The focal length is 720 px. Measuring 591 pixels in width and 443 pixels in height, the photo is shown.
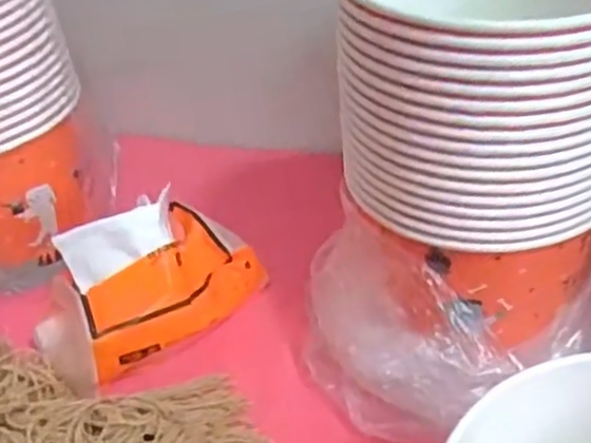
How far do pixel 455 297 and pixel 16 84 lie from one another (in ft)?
1.094

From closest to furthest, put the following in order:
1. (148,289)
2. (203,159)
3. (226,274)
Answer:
1. (148,289)
2. (226,274)
3. (203,159)

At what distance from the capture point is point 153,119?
2.751 feet

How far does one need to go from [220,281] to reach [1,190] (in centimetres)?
17.2

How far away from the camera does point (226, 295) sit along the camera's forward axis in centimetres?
51.8

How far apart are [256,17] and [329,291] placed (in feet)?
1.512

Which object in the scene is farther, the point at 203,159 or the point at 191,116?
the point at 191,116

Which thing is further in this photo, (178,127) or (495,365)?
(178,127)

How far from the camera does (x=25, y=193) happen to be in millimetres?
545

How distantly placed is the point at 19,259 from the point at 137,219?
151mm

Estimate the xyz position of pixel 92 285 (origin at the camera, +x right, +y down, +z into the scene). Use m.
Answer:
(-0.135, 0.042, 0.487)

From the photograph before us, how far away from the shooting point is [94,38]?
804mm

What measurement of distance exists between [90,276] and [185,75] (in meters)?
0.404

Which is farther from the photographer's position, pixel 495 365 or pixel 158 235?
pixel 158 235

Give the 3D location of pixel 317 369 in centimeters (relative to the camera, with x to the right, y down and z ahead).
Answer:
(1.4, 9.7, 47.1)

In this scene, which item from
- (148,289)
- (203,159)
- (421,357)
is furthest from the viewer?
(203,159)

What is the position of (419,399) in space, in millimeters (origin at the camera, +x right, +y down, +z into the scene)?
(73, 104, 420)

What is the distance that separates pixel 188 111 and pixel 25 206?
0.328m

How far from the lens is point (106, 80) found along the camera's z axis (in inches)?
32.21

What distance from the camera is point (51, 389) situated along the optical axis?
18.97 inches

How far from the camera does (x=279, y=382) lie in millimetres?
501

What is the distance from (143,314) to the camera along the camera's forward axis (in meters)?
0.470

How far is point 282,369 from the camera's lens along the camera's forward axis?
50.5 centimetres
